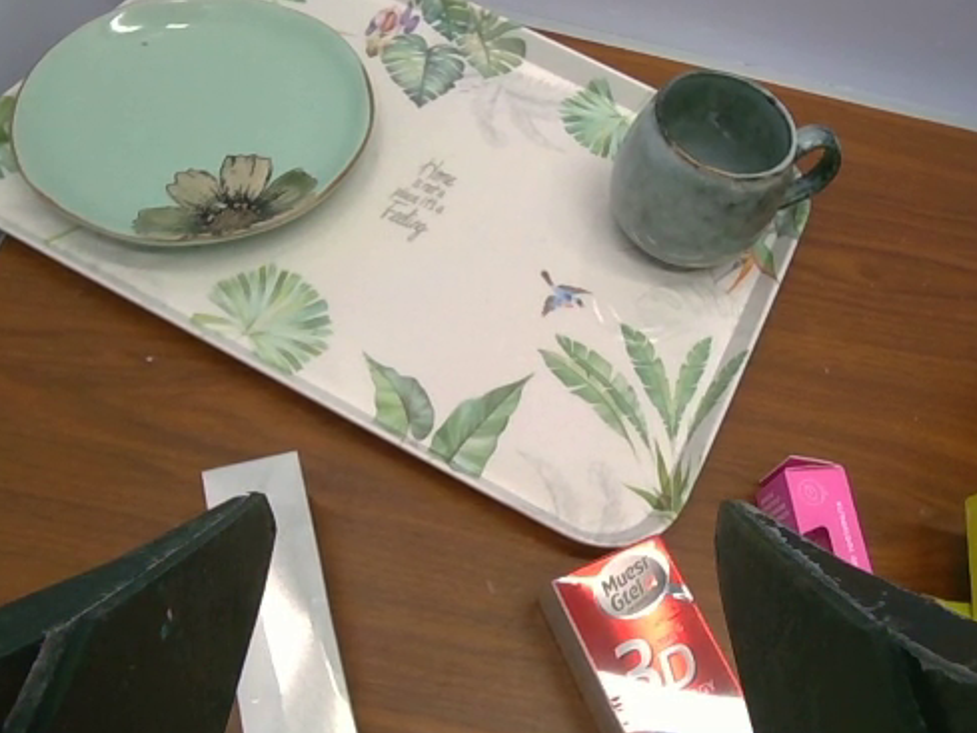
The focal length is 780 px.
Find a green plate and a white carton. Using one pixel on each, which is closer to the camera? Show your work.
Green plate: at (182, 114), depth ≈ 45.7 cm
White carton: at (302, 684), depth ≈ 31.1 cm
Compare the depths: 31.1 < 45.7
Closer to the camera: white carton
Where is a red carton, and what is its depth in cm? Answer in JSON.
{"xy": [682, 724], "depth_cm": 32.1}
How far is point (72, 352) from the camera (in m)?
0.396
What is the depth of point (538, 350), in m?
0.430
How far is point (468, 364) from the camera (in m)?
0.420
